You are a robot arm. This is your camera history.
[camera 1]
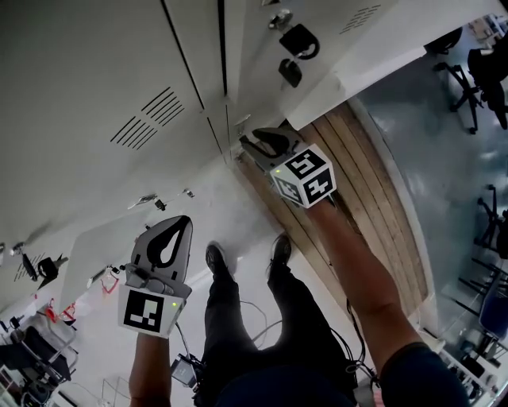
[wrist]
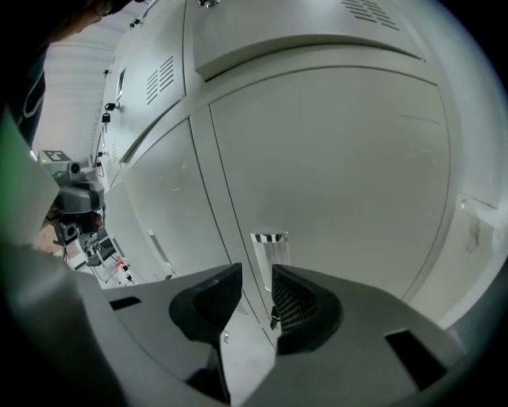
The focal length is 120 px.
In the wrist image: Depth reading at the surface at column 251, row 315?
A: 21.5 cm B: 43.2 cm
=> A: 21.5 cm
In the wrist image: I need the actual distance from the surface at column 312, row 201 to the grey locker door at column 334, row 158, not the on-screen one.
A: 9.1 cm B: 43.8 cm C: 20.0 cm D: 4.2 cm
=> D: 4.2 cm
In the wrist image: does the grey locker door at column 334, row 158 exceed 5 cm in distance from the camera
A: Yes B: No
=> A: Yes
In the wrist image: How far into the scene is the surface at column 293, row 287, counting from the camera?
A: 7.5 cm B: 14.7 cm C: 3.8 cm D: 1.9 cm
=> A: 7.5 cm
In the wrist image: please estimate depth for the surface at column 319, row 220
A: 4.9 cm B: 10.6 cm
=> B: 10.6 cm
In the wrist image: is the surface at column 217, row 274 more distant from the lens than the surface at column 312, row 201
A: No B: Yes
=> A: No
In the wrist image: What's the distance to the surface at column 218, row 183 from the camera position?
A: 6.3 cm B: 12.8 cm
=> B: 12.8 cm
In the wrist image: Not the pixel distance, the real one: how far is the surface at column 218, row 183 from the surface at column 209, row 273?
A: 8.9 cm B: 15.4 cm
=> A: 8.9 cm
